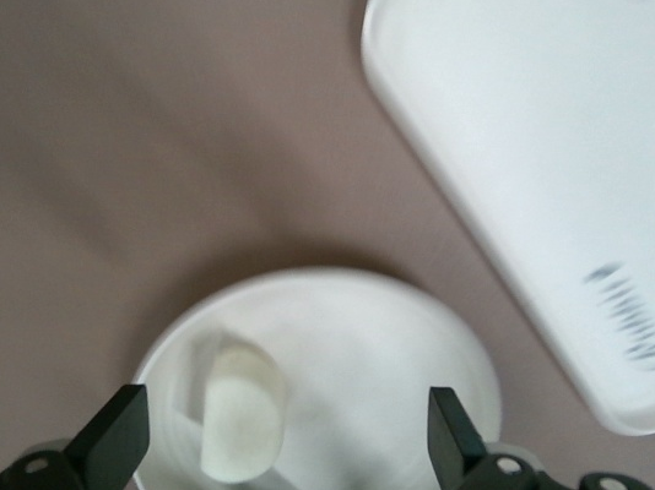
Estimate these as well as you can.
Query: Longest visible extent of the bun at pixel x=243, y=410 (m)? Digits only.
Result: 0.07
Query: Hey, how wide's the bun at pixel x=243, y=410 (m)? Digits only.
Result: 0.04
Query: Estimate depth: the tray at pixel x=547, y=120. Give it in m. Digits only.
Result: 0.23
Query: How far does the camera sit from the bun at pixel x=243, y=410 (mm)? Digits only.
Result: 242
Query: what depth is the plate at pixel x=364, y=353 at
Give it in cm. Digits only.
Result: 26
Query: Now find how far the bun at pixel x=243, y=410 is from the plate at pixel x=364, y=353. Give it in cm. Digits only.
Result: 7
